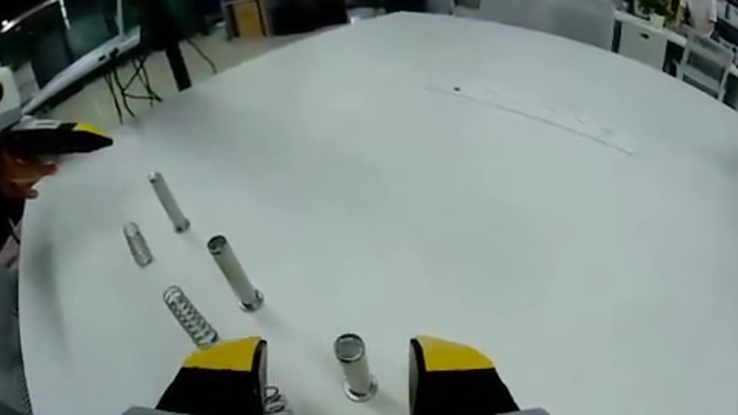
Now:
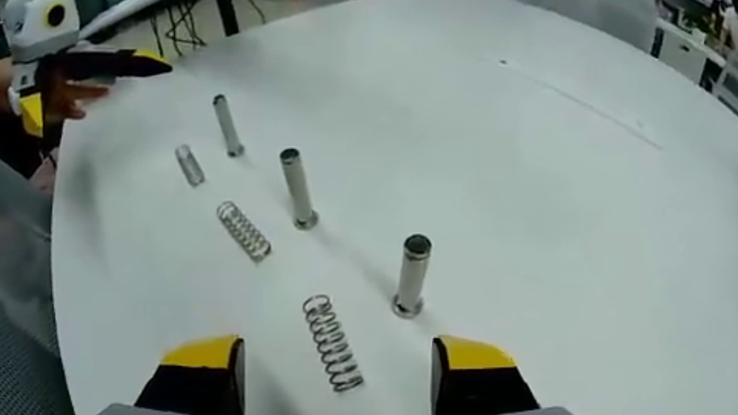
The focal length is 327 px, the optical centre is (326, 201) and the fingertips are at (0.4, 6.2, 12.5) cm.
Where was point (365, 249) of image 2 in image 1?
[312, 329]
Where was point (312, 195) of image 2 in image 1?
[251, 277]
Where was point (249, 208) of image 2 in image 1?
[194, 292]
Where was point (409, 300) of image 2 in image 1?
[360, 385]
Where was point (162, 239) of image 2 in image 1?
[115, 325]
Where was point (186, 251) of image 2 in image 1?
[139, 338]
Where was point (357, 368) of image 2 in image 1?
out of view
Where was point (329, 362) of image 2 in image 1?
out of view
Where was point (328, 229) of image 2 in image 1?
[273, 310]
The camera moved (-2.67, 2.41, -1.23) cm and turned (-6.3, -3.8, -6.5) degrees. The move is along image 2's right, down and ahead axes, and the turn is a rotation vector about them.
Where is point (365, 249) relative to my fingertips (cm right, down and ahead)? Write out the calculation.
In image 1: (312, 329)
Lens distortion: small
With the camera's turn undone = (312, 329) rotated by (6.3, 3.8, 6.5) degrees = (322, 288)
Shift in x = 322 - 365 = -43 px
Pixels from centre = 322 - 326 = -4 px
Depth = (focal length · move right - pixels from centre · move ahead) / shift = (327 · (-2.67) - (-4) · (-1.23)) / (-43) = (-873.09 - 4.92) / (-43) = -878.01 / (-43) = 20.4 cm
Right of the camera = (x - centre x) · depth / focal length = (365 - 326) · 20.4 / 327 = 2.4 cm
Down from the camera = (y - centre y) · depth / focal length = (249 - 201) · 20.4 / 327 = 3.0 cm
Offset = (right, down, depth) - fingertips = (2.4, 3.0, 20.4) - (0.4, 6.2, 12.5) = (2.0, -3.2, 7.9) cm
Would the fingertips close on that exact spot? no
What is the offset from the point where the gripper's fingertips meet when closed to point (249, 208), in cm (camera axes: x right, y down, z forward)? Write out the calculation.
In image 1: (194, 292)
Lens distortion: too large to triangulate
Estimated depth ≈ 23.7 cm
Right of the camera = (x - centre x) · depth / focal length = (249 - 326) · 23.7 / 327 = -5.6 cm
Down from the camera = (y - centre y) · depth / focal length = (208 - 201) · 23.7 / 327 = 0.5 cm
Offset = (right, down, depth) - fingertips = (-5.6, 0.5, 23.7) - (0.4, 6.2, 12.5) = (-6.0, -5.7, 11.2) cm
Would the fingertips close on that exact spot? no
